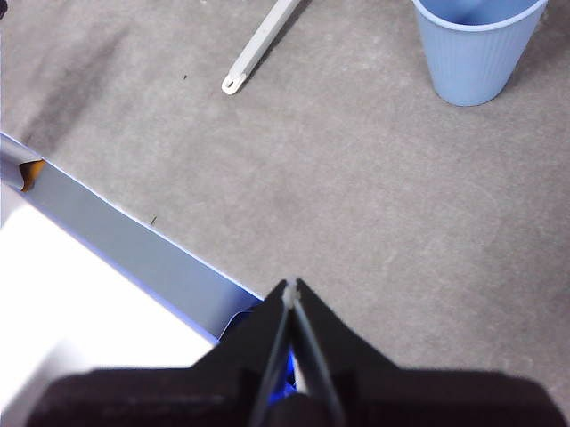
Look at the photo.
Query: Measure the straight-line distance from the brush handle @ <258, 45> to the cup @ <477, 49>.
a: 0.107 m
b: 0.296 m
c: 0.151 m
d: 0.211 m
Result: d
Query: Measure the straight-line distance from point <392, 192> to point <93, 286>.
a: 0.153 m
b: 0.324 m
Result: b
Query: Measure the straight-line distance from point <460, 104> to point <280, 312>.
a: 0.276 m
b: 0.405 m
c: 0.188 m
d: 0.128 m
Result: a
